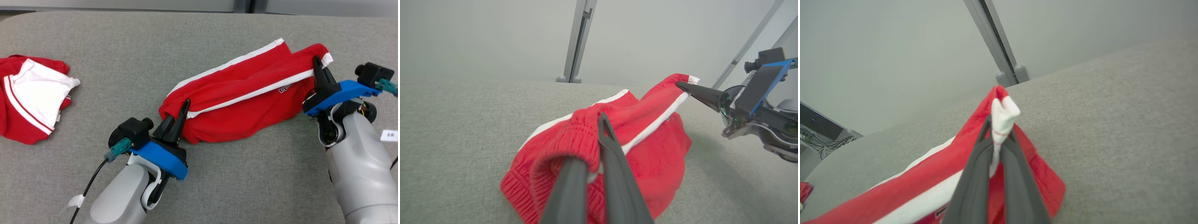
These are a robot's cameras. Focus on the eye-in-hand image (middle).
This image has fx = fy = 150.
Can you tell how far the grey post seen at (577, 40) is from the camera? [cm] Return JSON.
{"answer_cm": 55.3}
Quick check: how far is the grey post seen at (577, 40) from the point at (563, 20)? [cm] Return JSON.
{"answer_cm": 8.4}
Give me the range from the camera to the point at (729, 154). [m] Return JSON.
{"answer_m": 0.305}
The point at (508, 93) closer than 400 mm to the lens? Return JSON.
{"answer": true}
